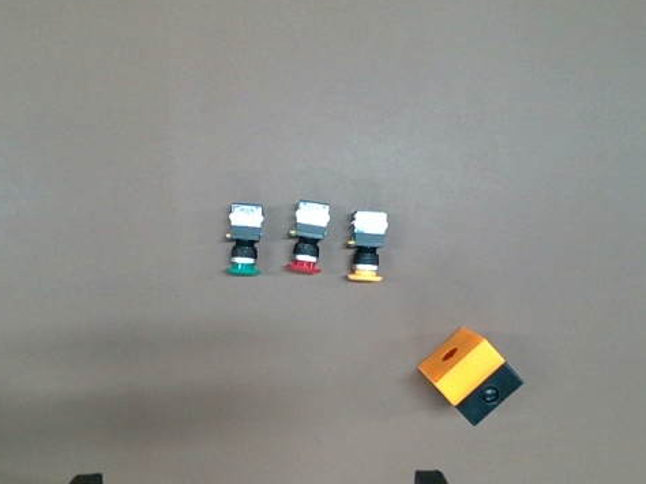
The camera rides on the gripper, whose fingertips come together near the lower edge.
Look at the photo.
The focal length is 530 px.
Question: is it lined up with the green button at (241, 240) within 50 mm or not
(Y/N)
Answer: N

Question: How far ahead, along the approach direction, is the green button at (241, 240) from the gripper fingers?
Answer: 430 mm

